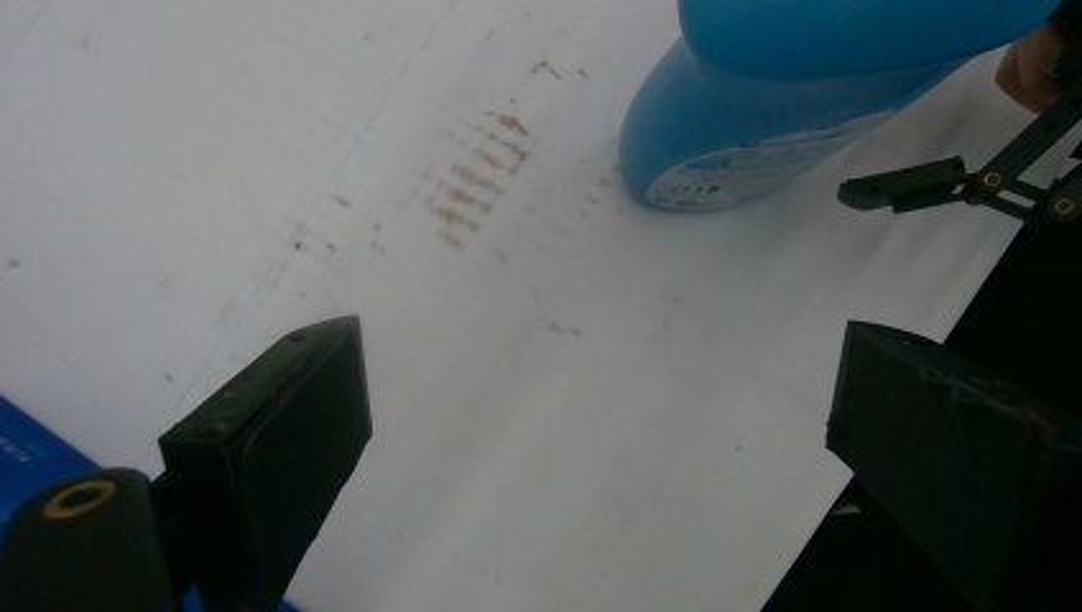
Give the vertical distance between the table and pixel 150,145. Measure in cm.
0.0 centimetres

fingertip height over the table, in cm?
16.5 centimetres

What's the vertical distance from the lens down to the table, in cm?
27.8 centimetres

